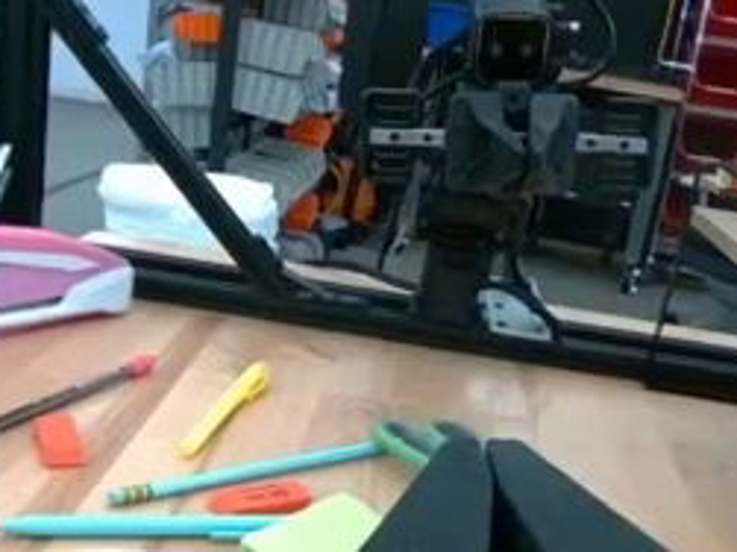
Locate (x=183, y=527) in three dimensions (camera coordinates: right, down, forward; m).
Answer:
(-0.086, 0.117, 0.440)

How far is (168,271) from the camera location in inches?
31.40

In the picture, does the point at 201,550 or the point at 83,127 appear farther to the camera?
the point at 83,127

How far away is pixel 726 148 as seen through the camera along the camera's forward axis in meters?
4.142

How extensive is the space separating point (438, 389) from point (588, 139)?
0.202 metres

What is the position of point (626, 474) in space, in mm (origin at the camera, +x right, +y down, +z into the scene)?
(159, 122, 577)

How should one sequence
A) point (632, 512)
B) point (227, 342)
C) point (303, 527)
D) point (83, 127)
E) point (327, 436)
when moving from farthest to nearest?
point (83, 127)
point (227, 342)
point (327, 436)
point (632, 512)
point (303, 527)

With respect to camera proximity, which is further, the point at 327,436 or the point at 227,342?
the point at 227,342

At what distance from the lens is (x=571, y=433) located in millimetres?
625

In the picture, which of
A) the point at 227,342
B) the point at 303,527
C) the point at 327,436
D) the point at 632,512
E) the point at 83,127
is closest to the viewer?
the point at 303,527

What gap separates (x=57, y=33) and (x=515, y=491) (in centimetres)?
76.7

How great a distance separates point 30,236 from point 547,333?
39.8cm

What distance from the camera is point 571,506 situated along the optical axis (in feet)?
0.277

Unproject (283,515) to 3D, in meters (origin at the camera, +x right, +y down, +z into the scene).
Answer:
(-0.043, 0.121, 0.475)

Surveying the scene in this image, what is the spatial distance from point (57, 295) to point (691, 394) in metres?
0.479

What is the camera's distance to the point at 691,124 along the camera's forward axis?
13.515 feet

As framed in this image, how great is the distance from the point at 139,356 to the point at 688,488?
0.366 meters

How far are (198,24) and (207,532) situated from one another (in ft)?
7.825

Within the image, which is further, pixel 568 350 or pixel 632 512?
pixel 568 350

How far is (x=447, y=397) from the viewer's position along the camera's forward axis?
2.162ft

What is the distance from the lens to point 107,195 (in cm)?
233.5

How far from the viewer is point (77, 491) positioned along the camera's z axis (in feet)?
1.534

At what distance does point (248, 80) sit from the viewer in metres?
2.713
